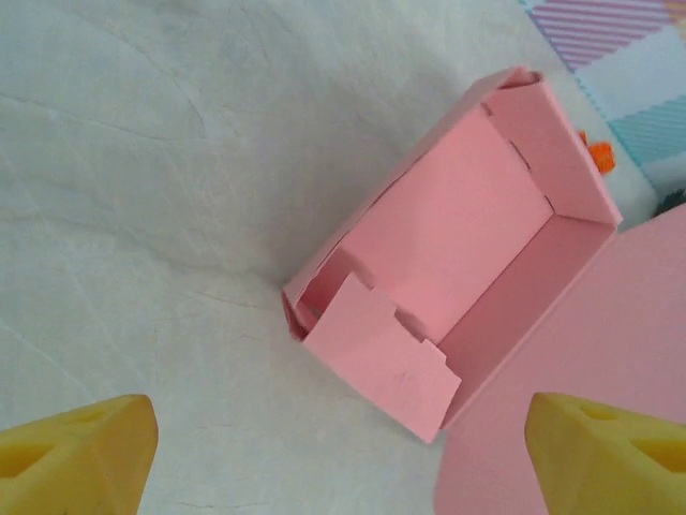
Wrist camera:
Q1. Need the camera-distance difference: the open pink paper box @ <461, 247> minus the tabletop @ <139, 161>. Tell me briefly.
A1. 59 millimetres farther.

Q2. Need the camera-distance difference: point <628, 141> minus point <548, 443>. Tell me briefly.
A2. 413 millimetres farther.

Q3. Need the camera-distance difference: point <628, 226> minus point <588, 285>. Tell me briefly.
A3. 244 millimetres farther.

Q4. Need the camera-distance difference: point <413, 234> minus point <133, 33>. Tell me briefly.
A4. 43 millimetres farther.

